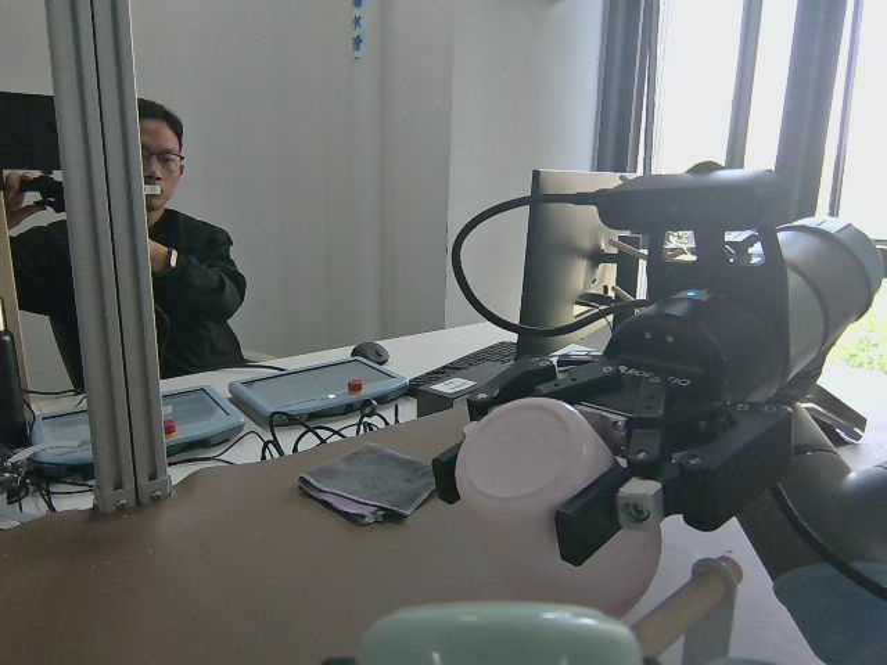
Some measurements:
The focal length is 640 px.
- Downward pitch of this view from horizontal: 14°
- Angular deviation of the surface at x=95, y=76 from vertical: 8°
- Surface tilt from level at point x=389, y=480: 1°
